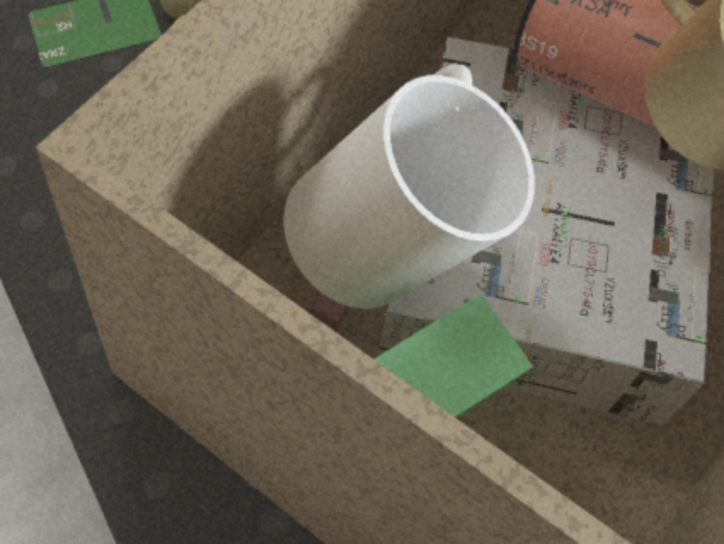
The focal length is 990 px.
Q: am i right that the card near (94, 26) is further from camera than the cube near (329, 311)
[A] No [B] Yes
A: [B] Yes
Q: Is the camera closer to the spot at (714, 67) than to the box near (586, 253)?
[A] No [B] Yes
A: [B] Yes
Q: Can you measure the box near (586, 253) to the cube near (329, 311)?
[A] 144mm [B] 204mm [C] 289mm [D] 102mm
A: [A] 144mm
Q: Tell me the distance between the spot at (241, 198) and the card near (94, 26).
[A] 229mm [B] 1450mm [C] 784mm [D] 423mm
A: [A] 229mm
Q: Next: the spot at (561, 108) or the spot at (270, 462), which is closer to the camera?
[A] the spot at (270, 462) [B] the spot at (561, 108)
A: [A] the spot at (270, 462)
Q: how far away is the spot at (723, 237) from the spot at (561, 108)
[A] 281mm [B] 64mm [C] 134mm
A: [C] 134mm
